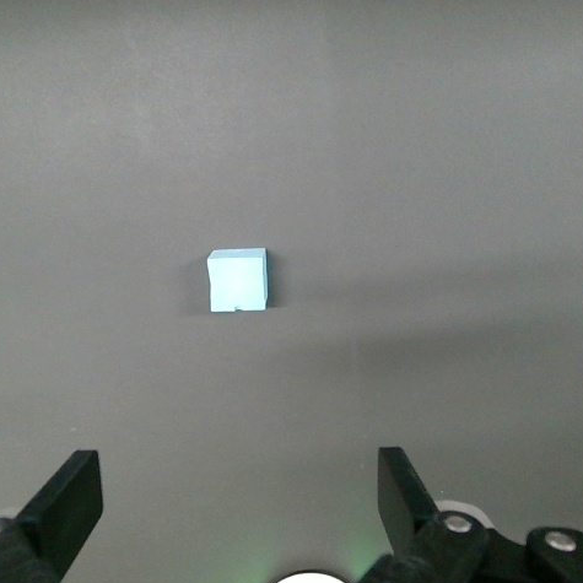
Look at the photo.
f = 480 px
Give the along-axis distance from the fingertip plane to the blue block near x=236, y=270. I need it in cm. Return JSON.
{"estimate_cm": 35.8}
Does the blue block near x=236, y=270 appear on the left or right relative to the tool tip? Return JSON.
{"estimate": "left"}
